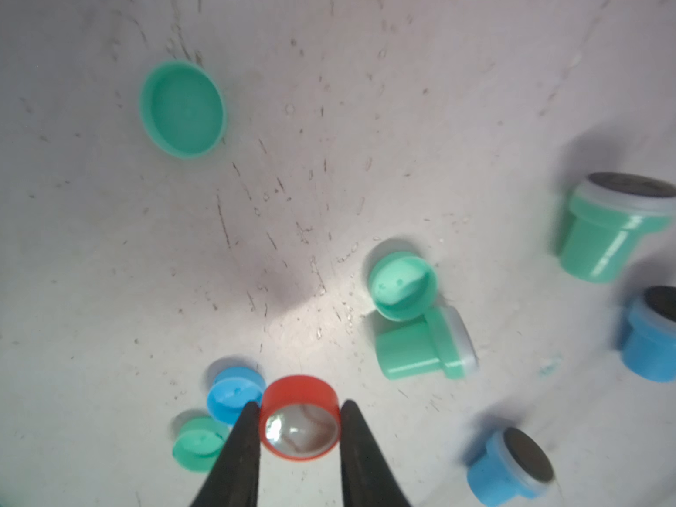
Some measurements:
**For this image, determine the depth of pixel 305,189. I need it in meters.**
0.109

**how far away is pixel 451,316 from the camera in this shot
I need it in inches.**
4.7

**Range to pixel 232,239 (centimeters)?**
11.0

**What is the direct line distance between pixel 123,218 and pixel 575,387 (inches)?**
8.8

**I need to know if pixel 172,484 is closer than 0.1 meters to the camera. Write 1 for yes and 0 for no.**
0

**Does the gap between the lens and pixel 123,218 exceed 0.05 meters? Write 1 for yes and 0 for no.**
1

